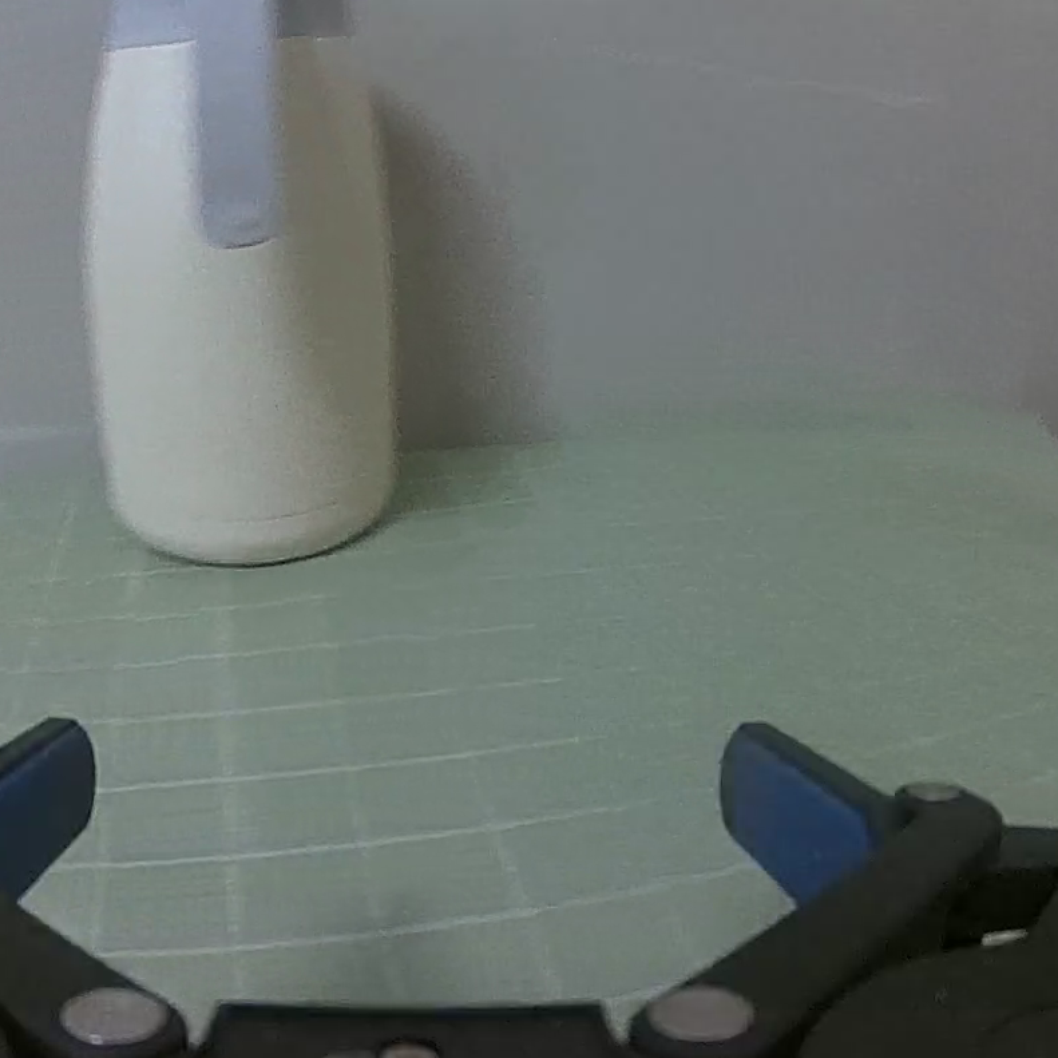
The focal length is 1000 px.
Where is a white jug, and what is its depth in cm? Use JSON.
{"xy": [242, 284], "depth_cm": 35.4}
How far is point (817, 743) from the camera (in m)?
0.29
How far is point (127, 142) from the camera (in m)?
0.35
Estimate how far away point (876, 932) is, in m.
0.06
